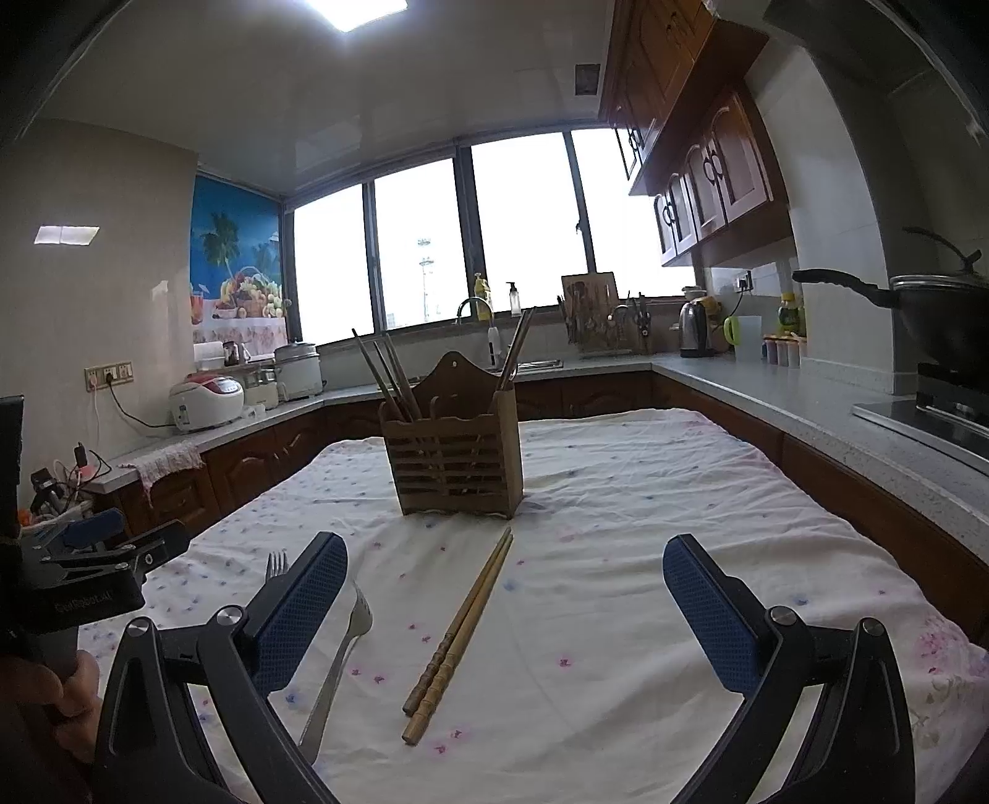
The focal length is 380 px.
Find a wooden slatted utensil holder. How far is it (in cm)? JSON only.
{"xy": [458, 459], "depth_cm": 39.5}
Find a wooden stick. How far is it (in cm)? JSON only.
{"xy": [427, 676], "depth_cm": 18.1}
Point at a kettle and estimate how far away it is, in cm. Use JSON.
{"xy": [695, 339], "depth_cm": 139.0}
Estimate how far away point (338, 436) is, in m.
1.590
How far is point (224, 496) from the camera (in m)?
0.955
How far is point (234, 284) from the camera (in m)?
1.679
